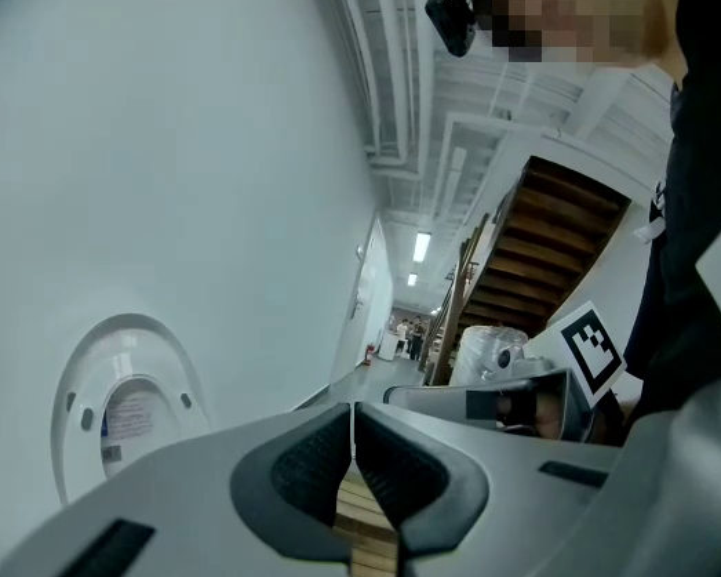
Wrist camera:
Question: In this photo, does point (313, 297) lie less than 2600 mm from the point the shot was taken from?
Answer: yes

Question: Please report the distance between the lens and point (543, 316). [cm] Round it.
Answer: 235 cm

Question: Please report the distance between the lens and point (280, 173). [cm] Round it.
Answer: 78 cm

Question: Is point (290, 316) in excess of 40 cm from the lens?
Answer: yes

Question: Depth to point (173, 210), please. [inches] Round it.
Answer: 16 in

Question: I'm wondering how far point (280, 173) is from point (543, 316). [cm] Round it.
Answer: 335 cm

